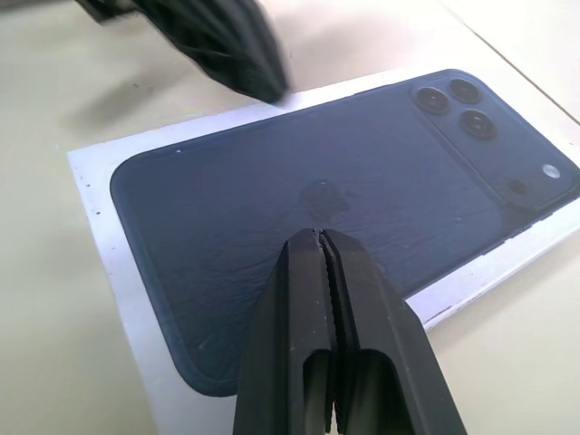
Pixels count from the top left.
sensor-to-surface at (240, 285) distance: 95 millimetres
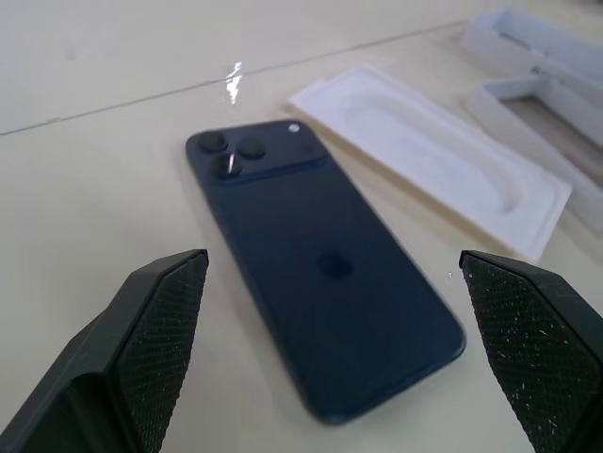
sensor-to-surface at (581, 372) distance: 60 millimetres
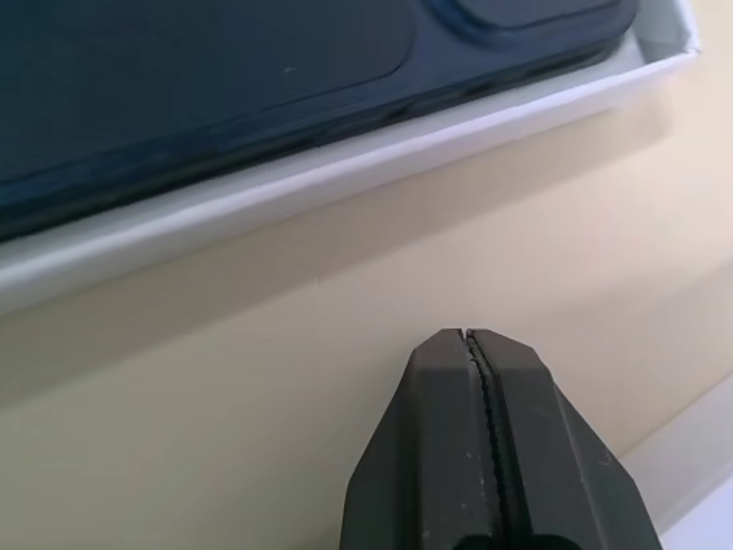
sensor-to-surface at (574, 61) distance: 103 millimetres
